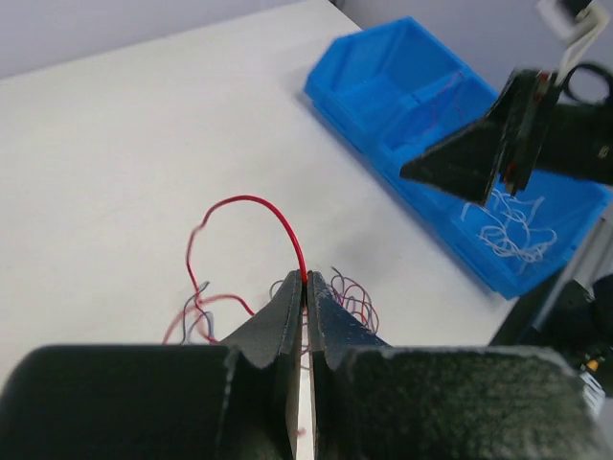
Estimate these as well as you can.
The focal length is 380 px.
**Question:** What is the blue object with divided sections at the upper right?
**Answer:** It is a blue bin with compartments.

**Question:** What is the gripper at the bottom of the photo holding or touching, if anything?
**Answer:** It is holding a thin red strand that looks like a wire or cord.

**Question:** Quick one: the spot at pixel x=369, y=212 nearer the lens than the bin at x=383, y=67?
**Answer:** yes

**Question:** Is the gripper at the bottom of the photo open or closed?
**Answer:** Closed

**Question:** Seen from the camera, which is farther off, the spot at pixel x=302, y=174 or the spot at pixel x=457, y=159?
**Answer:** spot at pixel x=302, y=174

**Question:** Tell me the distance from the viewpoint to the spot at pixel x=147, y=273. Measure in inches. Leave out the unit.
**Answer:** 16.9

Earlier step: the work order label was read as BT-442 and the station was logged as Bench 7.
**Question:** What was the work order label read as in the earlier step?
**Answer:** BT-442

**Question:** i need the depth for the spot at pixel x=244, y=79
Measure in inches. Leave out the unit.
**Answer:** 24.8

